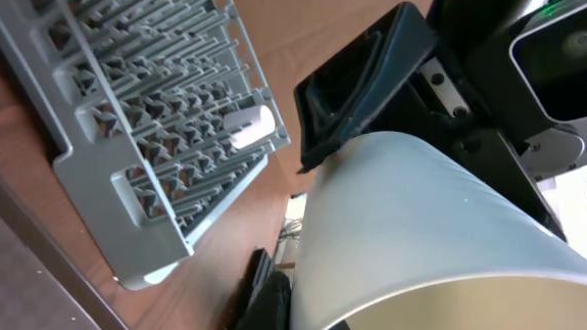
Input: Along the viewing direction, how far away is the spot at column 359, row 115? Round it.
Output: around 11 cm
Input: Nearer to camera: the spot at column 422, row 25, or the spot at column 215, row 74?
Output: the spot at column 422, row 25
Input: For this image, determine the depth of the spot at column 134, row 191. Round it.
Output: around 34 cm
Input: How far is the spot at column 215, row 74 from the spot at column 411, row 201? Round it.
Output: around 66 cm
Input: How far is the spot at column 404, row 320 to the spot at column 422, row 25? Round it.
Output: around 11 cm
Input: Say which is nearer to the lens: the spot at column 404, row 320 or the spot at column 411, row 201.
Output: the spot at column 411, row 201
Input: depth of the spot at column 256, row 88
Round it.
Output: around 76 cm
